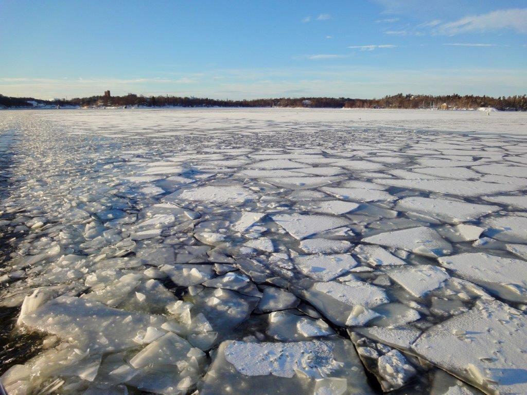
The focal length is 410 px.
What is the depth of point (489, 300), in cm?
516.3
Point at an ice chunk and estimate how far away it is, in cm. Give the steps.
Location: (90, 323)
Endpoints: (22, 317), (160, 325)
Size in the image = √((160 - 22)² + (325 - 317)²) = 138 px
True size ≈ 160.0 cm
Distance from the camera = focal length × true size / size in the image = 410 × 160.0 / 138 = 475.4 cm
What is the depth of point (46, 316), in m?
4.868
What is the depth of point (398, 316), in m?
4.886
